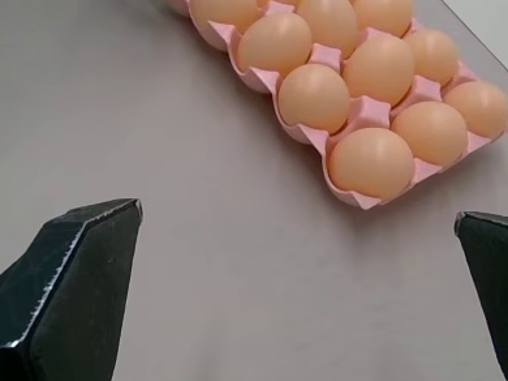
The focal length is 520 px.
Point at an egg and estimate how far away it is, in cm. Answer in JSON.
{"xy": [371, 161], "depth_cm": 25.1}
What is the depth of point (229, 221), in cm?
25.7
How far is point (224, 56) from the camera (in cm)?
33.7
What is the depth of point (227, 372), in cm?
20.9
